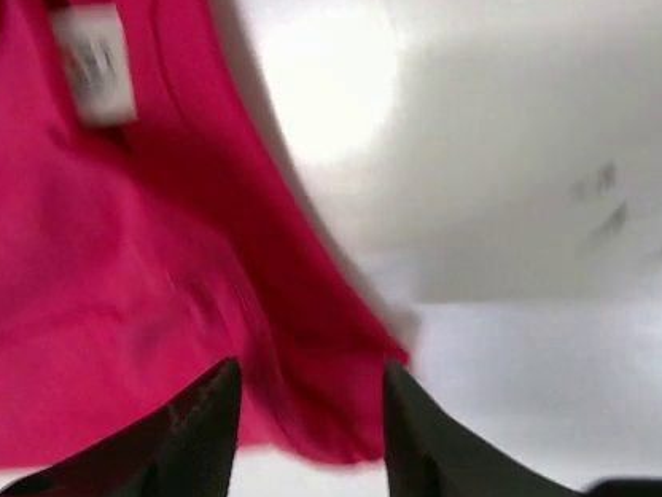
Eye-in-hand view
Q: Does the surface at (296, 333) appear deeper in the image than the surface at (482, 77)?
A: yes
Q: From this vantage point, how far off is the surface at (183, 66) (cm)?
A: 15 cm
Q: Which one is more distant from the lens: the surface at (38, 399) or the surface at (199, 238)?
A: the surface at (38, 399)
Q: Depth reading at the surface at (355, 66) (cm)?
A: 15 cm
Q: I'm wondering how far the surface at (355, 66) is from the surface at (199, 238). Give it in cm.
A: 6 cm
Q: From where this photo was taken, how far away is the surface at (207, 147) (cm)?
A: 16 cm
Q: The surface at (207, 147) and the surface at (296, 333): distance (cm)?
A: 5 cm
Q: What distance separates the surface at (38, 399) from the surface at (183, 66) (cm)?
A: 12 cm
